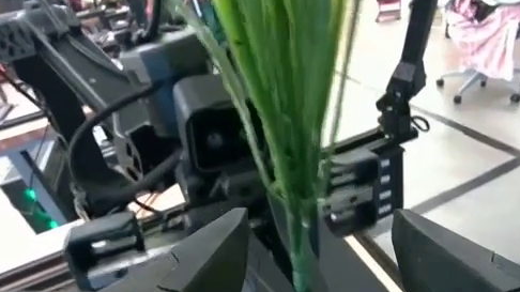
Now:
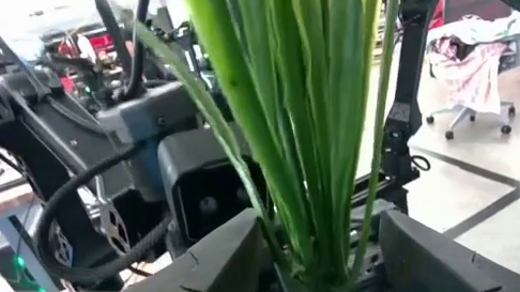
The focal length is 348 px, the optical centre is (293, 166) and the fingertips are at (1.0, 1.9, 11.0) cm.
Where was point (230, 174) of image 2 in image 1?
[233, 116]
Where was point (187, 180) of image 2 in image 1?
[198, 117]
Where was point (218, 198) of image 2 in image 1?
[223, 134]
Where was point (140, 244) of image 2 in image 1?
[152, 174]
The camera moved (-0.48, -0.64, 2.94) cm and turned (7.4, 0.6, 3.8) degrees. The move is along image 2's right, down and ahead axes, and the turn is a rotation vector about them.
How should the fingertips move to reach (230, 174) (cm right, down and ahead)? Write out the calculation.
Match in image 1: (233, 116)
Lens distortion: small
Corrected for the turn = (233, 116) rotated by (-7.4, -0.6, -3.8) degrees = (228, 165)
Shift in y = 165 - 174 = -9 px, too small to triangulate
Estimated depth ≈ 16.7 cm
Right of the camera = (x - centre x) × depth / focal length = (230 - 293) × 16.7 / 348 = -3.0 cm
Down from the camera = (y - centre y) × depth / focal length = (174 - 166) × 16.7 / 348 = 0.4 cm
Offset = (right, down, depth) - fingertips = (-3.0, 0.4, 16.7) - (1.0, 1.9, 11.0) = (-4.0, -1.5, 5.7) cm
Between the fingers? no
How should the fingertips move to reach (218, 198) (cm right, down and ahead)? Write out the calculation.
Match in image 1: (223, 134)
Lens distortion: small, but the parallax is too slight for a reliable depth
Estimated depth ≈ 16.8 cm
Right of the camera = (x - centre x) × depth / focal length = (218 - 293) × 16.8 / 348 = -3.6 cm
Down from the camera = (y - centre y) × depth / focal length = (198 - 166) × 16.8 / 348 = 1.5 cm
Offset = (right, down, depth) - fingertips = (-3.6, 1.5, 16.8) - (1.0, 1.9, 11.0) = (-4.6, -0.4, 5.8) cm
Between the fingers? no
